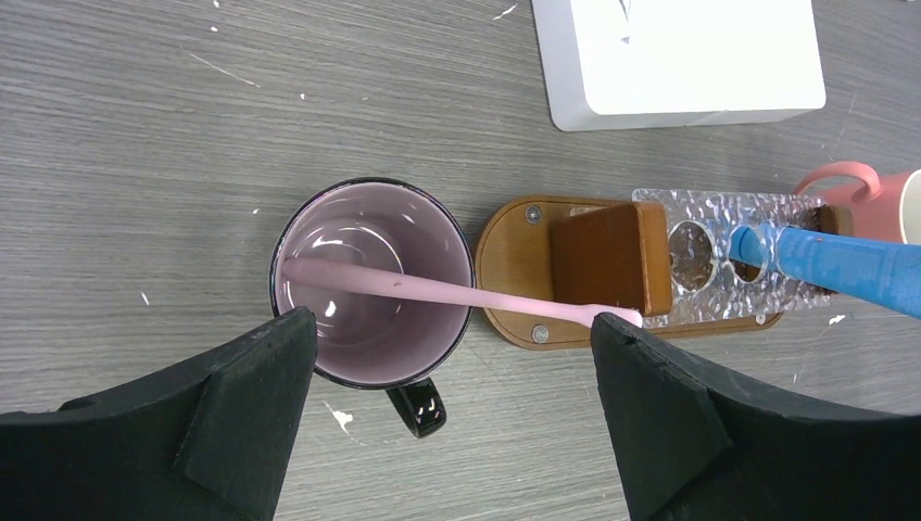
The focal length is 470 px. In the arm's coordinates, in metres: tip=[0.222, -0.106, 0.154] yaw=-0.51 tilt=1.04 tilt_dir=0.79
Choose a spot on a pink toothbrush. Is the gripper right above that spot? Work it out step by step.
Pink toothbrush: at (340, 274)
Spot straight below the gripper: (359, 317)
Offset right in the image ≈ -0.018 m
Offset up in the image ≈ 0.021 m
Image right, in the arm's axes = (cos(yaw), sin(yaw)) = (cos(-0.51), sin(-0.51)) = (0.873, -0.488)
Image up, in the arm's axes = (-sin(yaw), cos(yaw)) = (0.488, 0.873)
Move = offset right · image right + offset up · image up = -0.018 · (0.873, -0.488) + 0.021 · (0.488, 0.873) = (-0.005, 0.027) m
Target = tip + move = (0.222, -0.106) + (-0.005, 0.027) = (0.217, -0.079) m
Length of the move = √((-0.005)² + 0.027²) = 0.027 m
Lined up (within 0.02 m)? 0.027 ≥ 0.02, so no
